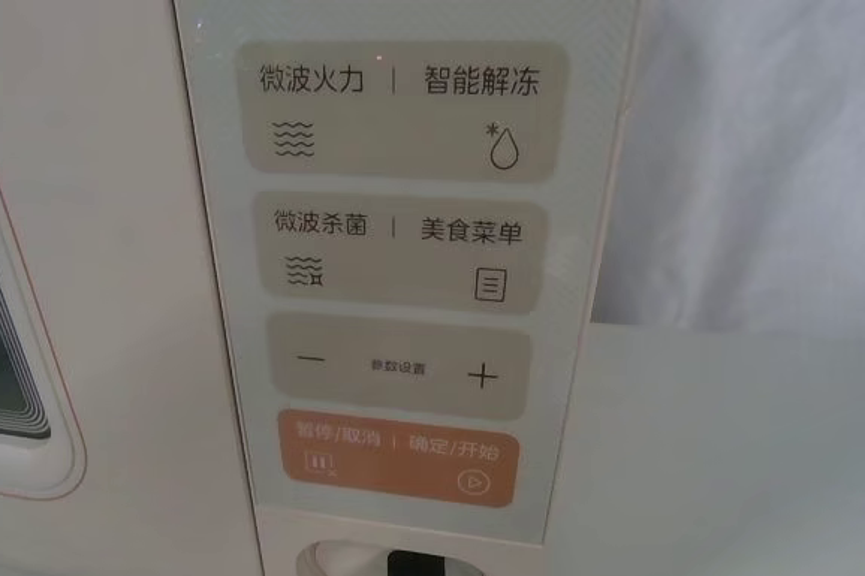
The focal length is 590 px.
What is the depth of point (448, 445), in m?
0.14
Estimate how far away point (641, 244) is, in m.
0.44
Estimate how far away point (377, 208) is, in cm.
11.4
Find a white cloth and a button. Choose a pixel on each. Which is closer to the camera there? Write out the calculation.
White cloth: at (737, 232), depth ~ 42.3 cm
Button: at (347, 359), depth ~ 13.3 cm
Depths: 13.3 < 42.3
Closer to the camera: button
